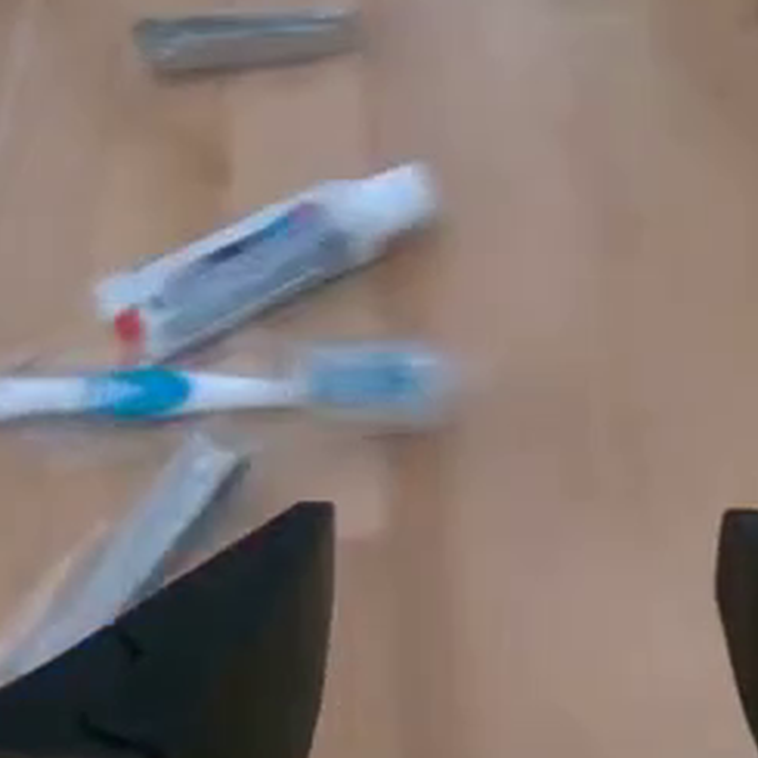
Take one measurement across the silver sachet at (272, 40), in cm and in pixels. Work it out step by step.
Actual size ≈ 7.5 cm
Edges: (138, 46), (351, 37)
Apparent size = sqrt((351 - 138)^2 + (46 - 37)^2) = 213 px
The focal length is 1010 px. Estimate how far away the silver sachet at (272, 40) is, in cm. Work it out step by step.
Depth = focal length * actual size / apparent size = 1010 * 7.5 / 213 = 35.6 cm
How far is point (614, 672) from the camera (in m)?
0.210
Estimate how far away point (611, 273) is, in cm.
26.7
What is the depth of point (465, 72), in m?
0.325
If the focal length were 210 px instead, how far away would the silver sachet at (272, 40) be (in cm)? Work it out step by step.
Depth = focal length * actual size / apparent size = 210 * 7.5 / 213 = 7.4 cm
